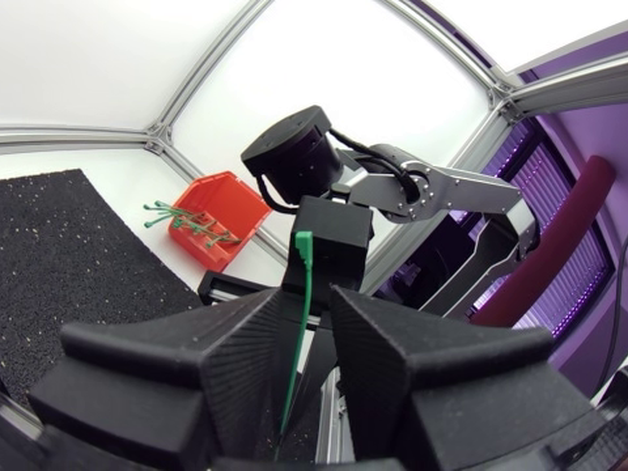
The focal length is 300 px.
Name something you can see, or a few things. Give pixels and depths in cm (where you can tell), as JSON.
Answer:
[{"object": "strap", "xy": [304, 244]}, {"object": "red box", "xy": [220, 215], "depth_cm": 68.9}]

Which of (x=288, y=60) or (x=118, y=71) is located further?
(x=288, y=60)

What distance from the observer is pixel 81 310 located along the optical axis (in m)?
0.255

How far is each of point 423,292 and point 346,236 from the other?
47.95 inches

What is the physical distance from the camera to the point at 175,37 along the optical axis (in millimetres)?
530

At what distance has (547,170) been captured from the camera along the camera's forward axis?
2232 millimetres

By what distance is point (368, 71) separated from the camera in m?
0.685

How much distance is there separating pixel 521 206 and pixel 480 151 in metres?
0.414

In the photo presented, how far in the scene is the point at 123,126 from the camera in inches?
24.19

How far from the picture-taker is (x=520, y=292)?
1.814 metres

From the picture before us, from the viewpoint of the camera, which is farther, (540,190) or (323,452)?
(540,190)

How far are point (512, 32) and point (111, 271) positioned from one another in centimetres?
86.9

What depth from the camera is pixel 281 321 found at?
17.2 centimetres

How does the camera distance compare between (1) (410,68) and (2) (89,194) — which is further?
(1) (410,68)

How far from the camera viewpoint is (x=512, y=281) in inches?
74.85

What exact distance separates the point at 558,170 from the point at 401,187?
3.143m

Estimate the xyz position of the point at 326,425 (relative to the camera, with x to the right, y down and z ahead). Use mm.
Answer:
(20, 284, 376)

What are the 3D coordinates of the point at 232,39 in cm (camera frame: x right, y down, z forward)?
(-22.4, -53.4, 66.5)
